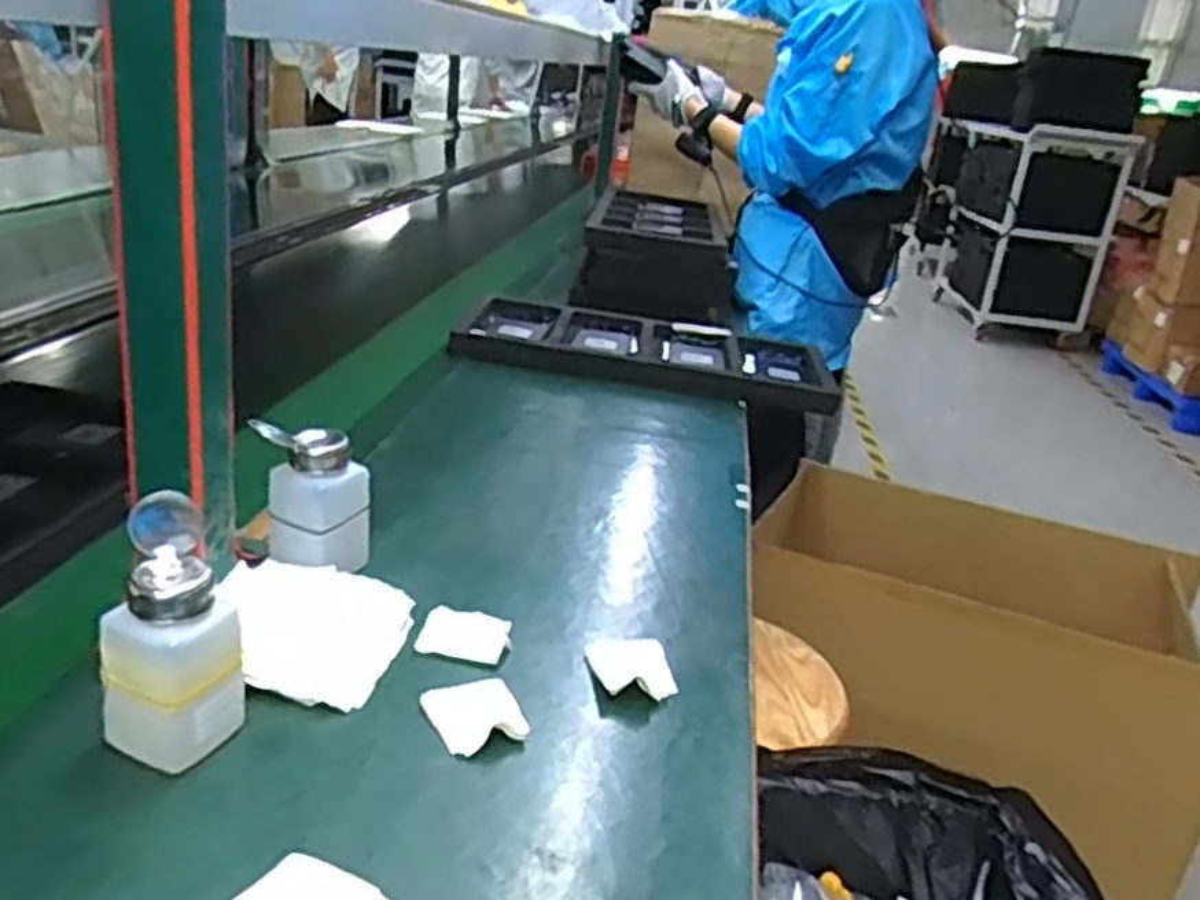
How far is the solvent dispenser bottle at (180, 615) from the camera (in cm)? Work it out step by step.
Edge pixels: (160, 490), (178, 773)
Actual span ≈ 14.3 cm
Apparent span = sqrt((178 - 160)^2 + (773 - 490)^2) = 284 px
Focal length ≈ 980 px
Distance = focal length * actual span / apparent span = 980 * 14.3 / 284 = 49.3 cm
